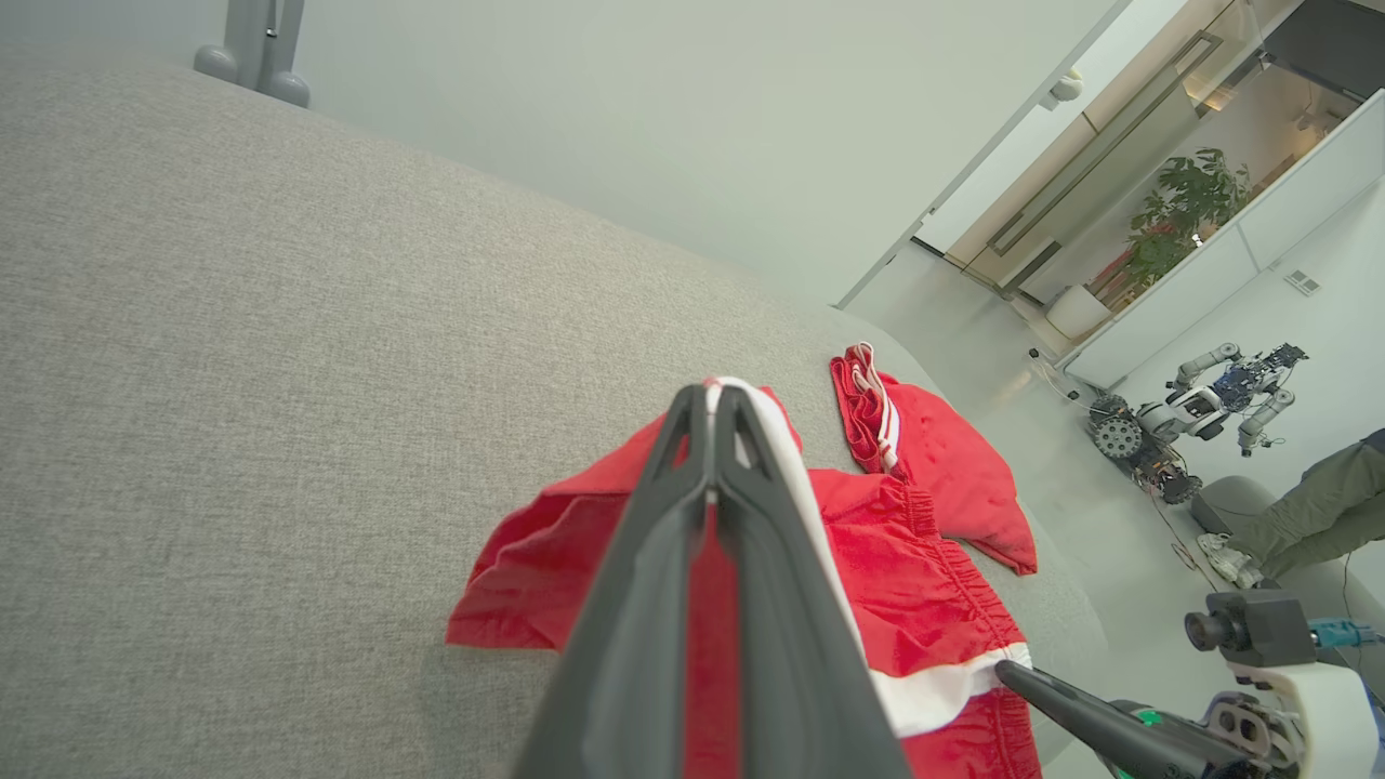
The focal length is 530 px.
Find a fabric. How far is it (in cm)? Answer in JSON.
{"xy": [911, 436], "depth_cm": 44.1}
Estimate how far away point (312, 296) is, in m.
0.23
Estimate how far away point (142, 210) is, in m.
0.21
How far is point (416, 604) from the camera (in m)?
0.18
